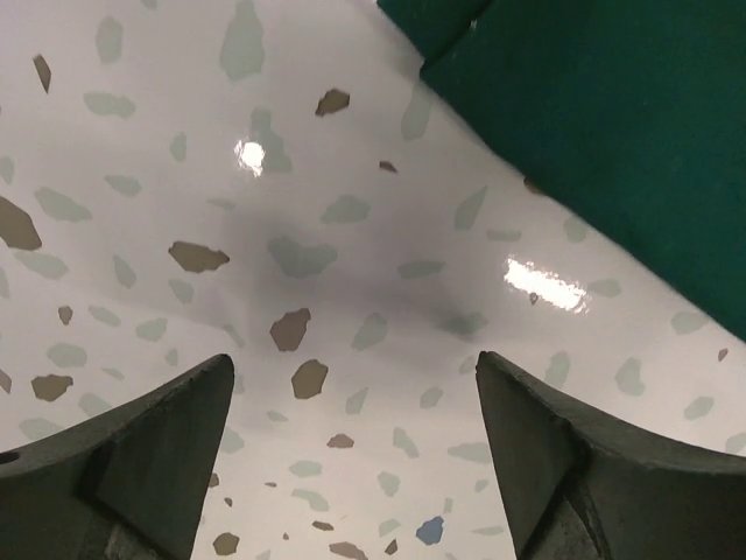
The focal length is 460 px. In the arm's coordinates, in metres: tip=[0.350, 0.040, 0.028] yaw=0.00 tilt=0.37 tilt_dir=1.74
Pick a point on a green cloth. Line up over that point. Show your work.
Green cloth: pixel (612, 99)
Spot straight below the gripper: (359, 334)
Offset right in the image: about 0.068 m
Offset up in the image: about 0.079 m
Image right, in the arm's axes = (cos(yaw), sin(yaw)) = (cos(0.00), sin(0.00)) = (1.000, 0.000)
Image up, in the arm's axes = (-sin(yaw), cos(yaw)) = (0.000, 1.000)
Move = offset right * image right + offset up * image up = 0.068 * (1.000, 0.000) + 0.079 * (0.000, 1.000) = (0.068, 0.079) m
Goal = tip + move = (0.350, 0.040) + (0.068, 0.079) = (0.418, 0.119) m
Distance to move = sqrt(0.068^2 + 0.079^2) = 0.104 m
Already lined up (within 0.02 m)? 0.104 >= 0.02, so no
